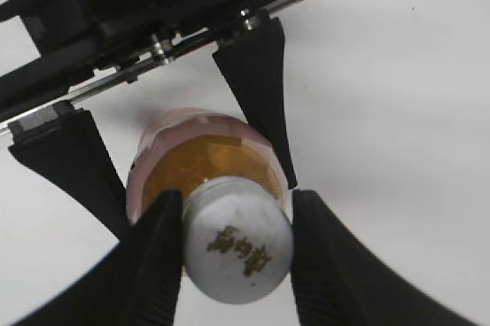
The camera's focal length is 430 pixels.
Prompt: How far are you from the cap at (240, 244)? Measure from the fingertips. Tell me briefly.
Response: Distance from the claw tips to the cap at (240, 244) is estimated at 0.014 m.

